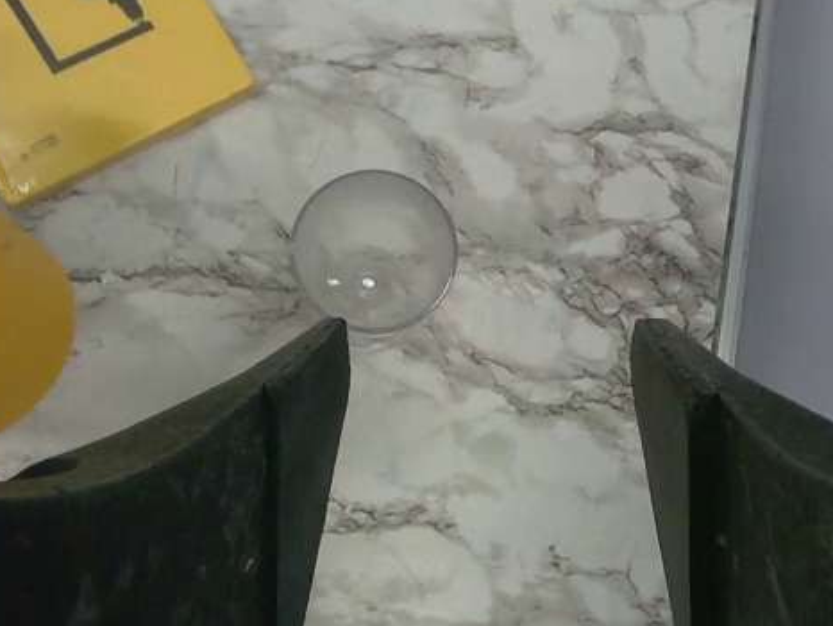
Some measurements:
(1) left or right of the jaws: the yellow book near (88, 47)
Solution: Left.
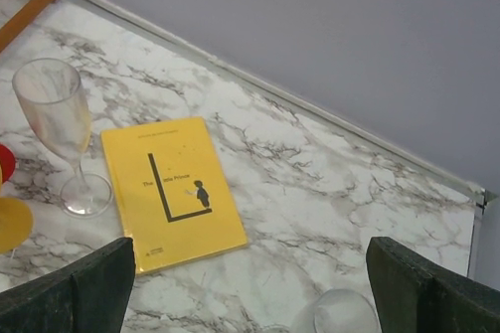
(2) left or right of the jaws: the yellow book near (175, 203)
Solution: Left.
